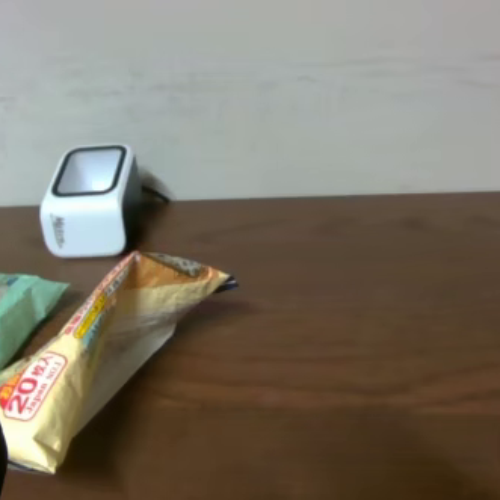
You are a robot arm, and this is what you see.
From which side should air be blown at the yellow snack bag @ x=46, y=395 to move it toward the photo's middle, left or right? Left
From the point of view of a person staring straight into this camera, is the yellow snack bag @ x=46, y=395 toward their right or left? Right
